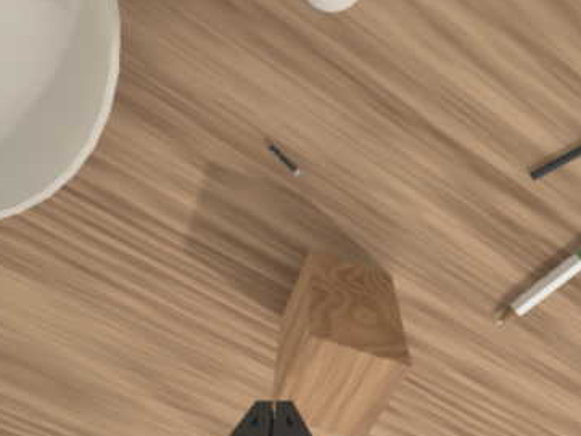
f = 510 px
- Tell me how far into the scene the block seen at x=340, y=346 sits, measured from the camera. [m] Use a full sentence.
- Along the camera's viewing axis, the block seen at x=340, y=346 is 0.201 m out.
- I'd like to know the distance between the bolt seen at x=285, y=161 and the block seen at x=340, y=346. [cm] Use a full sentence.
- From the bolt seen at x=285, y=161 to the block seen at x=340, y=346 it is 8.8 cm.
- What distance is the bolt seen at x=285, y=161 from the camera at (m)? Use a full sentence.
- Seen from the camera, the bolt seen at x=285, y=161 lies at a depth of 0.238 m.
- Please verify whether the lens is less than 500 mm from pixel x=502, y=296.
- yes
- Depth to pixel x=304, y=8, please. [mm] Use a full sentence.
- The range from the camera to pixel x=304, y=8 is 212 mm.
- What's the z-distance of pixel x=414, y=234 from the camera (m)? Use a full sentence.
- The estimated depth of pixel x=414, y=234 from the camera is 0.255 m.
